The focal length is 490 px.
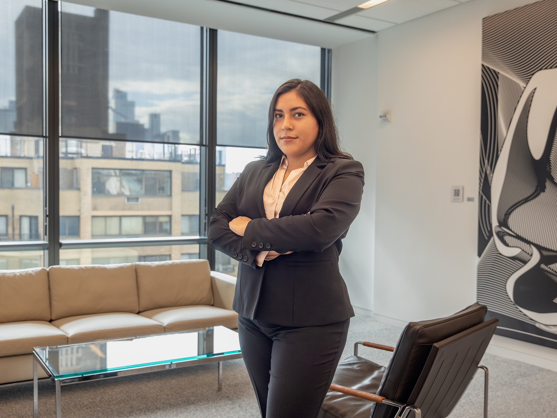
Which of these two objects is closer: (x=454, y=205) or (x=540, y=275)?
(x=540, y=275)

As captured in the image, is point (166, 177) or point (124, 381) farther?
point (166, 177)

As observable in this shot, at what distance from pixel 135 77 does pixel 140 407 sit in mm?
3272

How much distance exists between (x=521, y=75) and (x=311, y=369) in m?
3.63

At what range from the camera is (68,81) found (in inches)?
183

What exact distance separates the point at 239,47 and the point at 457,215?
3.00 metres

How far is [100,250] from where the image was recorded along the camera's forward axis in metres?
4.86

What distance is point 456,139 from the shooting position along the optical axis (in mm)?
4606

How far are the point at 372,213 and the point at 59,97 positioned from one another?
11.5ft

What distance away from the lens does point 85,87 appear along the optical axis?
4.73 meters

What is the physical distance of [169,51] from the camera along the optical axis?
5177mm

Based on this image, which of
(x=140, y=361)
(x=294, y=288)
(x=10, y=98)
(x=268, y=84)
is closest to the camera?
(x=294, y=288)

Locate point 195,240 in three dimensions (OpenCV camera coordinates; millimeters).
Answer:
(-896, 337, 5339)

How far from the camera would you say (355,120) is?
5.87 m

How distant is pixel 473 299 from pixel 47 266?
3957 millimetres

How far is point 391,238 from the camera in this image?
5285mm

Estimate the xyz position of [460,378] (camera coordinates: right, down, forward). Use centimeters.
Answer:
(75, 70, 205)

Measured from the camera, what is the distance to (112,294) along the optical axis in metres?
4.04

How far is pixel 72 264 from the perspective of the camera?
4.75 metres

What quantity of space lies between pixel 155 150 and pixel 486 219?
10.7 feet

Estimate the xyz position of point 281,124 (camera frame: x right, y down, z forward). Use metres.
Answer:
(0.01, -0.26, 1.51)

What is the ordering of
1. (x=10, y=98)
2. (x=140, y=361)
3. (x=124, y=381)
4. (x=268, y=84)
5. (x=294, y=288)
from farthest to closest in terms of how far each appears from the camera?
(x=268, y=84) > (x=10, y=98) > (x=124, y=381) > (x=140, y=361) > (x=294, y=288)

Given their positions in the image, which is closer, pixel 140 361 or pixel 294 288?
pixel 294 288
